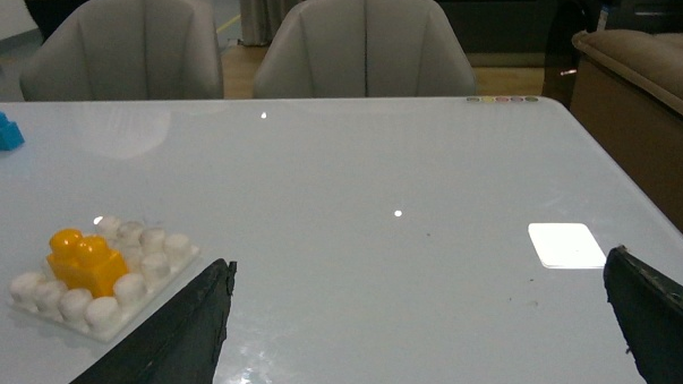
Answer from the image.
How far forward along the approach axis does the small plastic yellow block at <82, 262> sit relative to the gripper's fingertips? about 228 mm
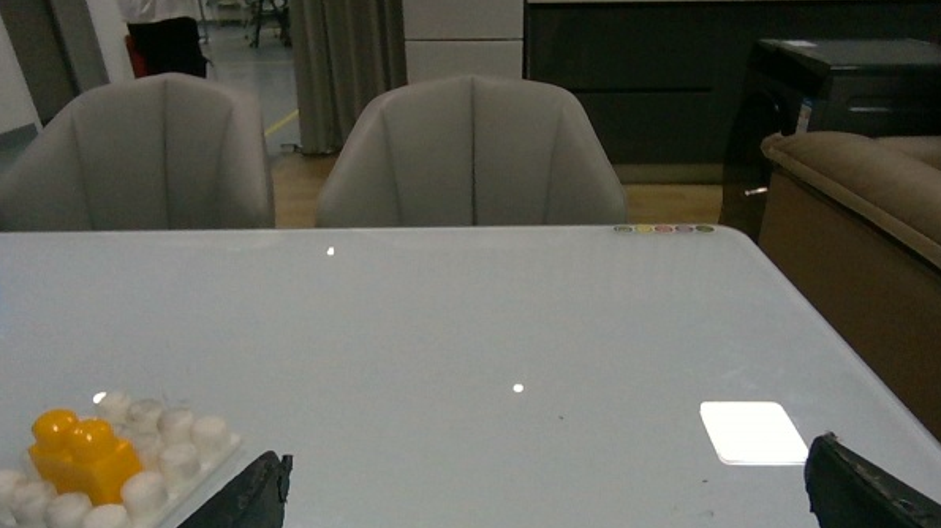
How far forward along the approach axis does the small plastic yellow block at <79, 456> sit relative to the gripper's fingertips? about 228 mm
